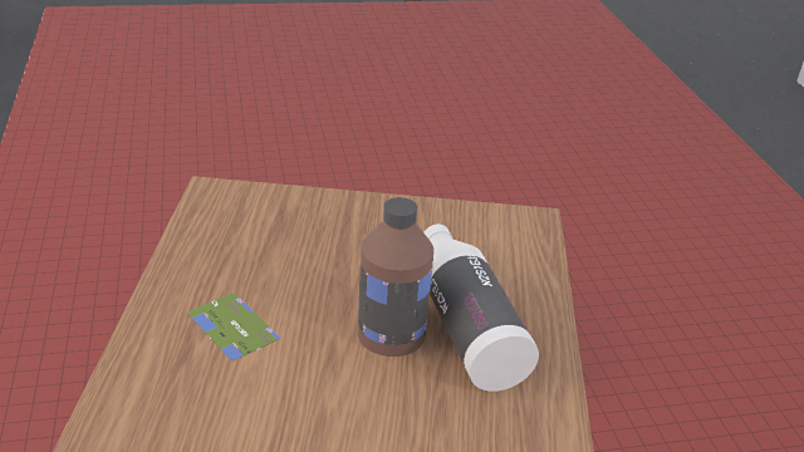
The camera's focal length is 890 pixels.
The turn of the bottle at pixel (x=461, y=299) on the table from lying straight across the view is 74°.
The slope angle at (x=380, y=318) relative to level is 90°.
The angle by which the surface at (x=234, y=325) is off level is 0°.
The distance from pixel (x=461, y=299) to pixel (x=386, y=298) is 74 millimetres.
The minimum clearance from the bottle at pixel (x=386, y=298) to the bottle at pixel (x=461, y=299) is 10 millimetres.
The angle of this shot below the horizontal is 35°.
